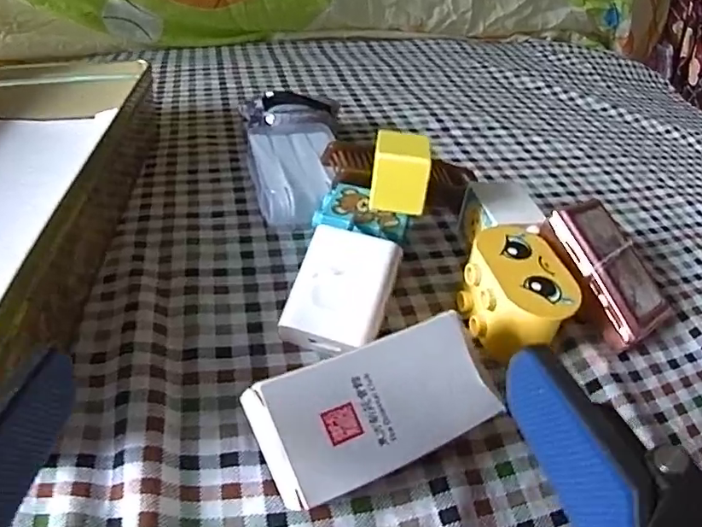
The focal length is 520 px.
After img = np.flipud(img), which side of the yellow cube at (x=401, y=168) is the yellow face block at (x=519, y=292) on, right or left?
Right.
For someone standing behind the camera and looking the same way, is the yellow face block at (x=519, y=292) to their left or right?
Right.
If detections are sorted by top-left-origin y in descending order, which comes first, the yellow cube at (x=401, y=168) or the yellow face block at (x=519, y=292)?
The yellow face block.
